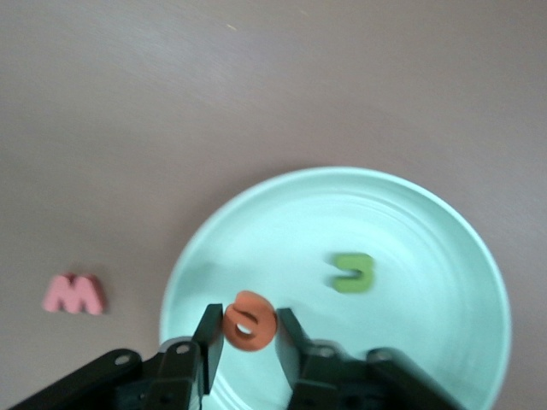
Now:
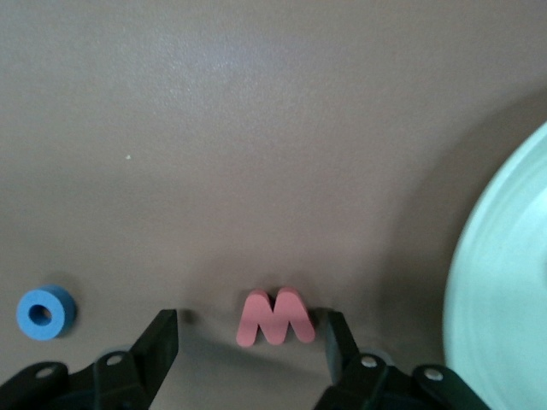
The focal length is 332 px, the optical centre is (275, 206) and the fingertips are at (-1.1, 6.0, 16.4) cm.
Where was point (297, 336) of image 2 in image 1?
[86, 309]
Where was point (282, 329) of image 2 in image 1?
[75, 303]
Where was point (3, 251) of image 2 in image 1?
out of view
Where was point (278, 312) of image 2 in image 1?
[75, 291]
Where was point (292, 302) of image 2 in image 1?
[85, 286]
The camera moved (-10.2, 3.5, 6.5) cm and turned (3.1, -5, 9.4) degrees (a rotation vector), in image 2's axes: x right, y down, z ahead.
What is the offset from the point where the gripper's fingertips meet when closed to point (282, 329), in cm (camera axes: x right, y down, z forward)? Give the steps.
Same point in image 1: (75, 303)
Lens distortion: small
Corrected for the turn = (75, 303) rotated by (-3.1, 5, -9.4) degrees = (128, 346)
Disparity in x = 128 − 282 = -154 px
Pixels from centre = 128 − 275 = -147 px
Depth = (focal length × move right − pixels from centre × move ahead) ÷ disparity = (332 × (-10.2) − (-147) × 6.5) ÷ (-154) = (-3386.4 − (-955.5)) ÷ (-154) = -2430.9 ÷ (-154) = 15.8 cm
Right of the camera = (x − centre x) × depth ÷ focal length = (282 − 275) × 15.8 ÷ 332 = 0.3 cm
Down from the camera = (y − centre y) × depth ÷ focal length = (329 − 206) × 15.8 ÷ 332 = 5.9 cm
Offset = (right, down, depth) − fingertips = (0.3, 5.9, 15.8) − (-1.1, 6.0, 16.4) = (1.4, -0.1, -0.6) cm
Is that point where the fingertips would close? yes
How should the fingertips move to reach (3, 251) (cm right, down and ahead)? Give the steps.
Same point in image 1: out of view, so can't triangulate
Estimated depth ≈ 16.4 cm
Right of the camera ≈ -13.6 cm
Down from the camera ≈ 2.3 cm
Offset = (right, down, depth) − fingertips = (-13.6, 2.3, 16.4) − (-1.1, 6.0, 16.4) = (-12.5, -3.7, 0.0) cm
Is that point where the fingertips would close? no
